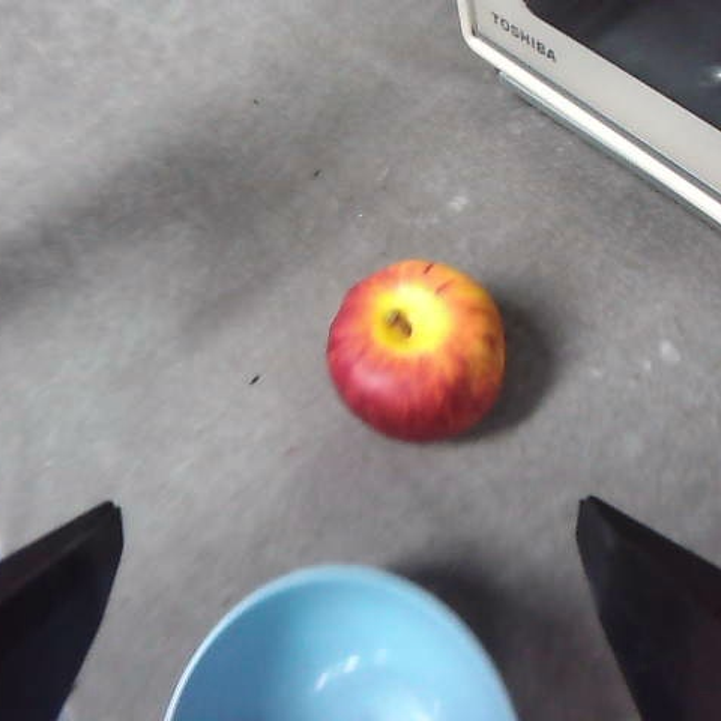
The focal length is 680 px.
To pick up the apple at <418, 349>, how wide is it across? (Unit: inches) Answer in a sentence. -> To grasp the apple at <418, 349>, the gripper must open about 2.8 inches.
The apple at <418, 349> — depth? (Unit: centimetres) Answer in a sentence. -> In this image, the depth of the apple at <418, 349> is roughly 25.5 centimetres.
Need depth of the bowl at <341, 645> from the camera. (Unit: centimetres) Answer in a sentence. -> Seen from the camera, the bowl at <341, 645> lies at a depth of 26.3 centimetres.
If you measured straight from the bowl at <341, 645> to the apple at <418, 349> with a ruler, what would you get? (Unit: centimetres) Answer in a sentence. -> As the crow flies, the bowl at <341, 645> to the apple at <418, 349> is 11.8 centimetres.
